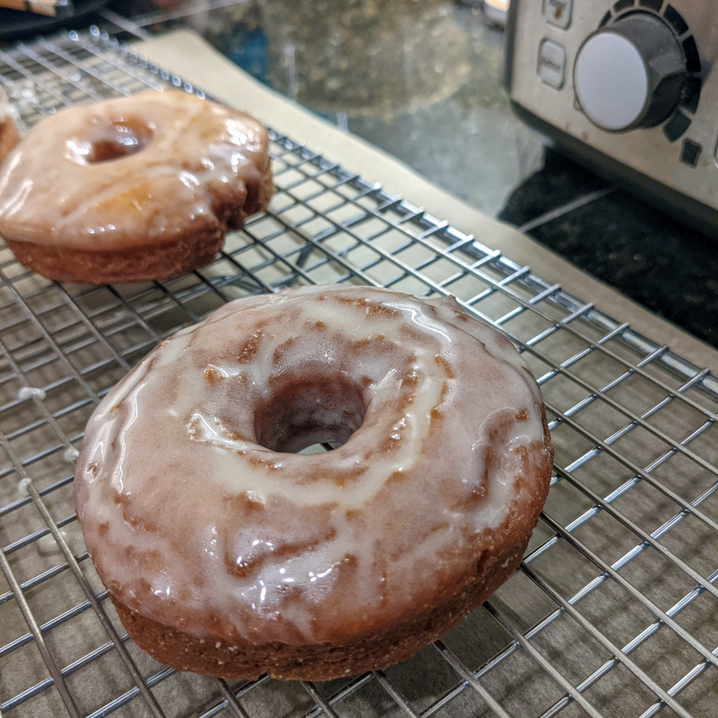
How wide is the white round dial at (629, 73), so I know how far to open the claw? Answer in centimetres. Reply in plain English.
I'd put it at 4.0 centimetres.
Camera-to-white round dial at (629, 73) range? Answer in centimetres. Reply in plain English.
Roughly 34.8 centimetres from the viewpoint.
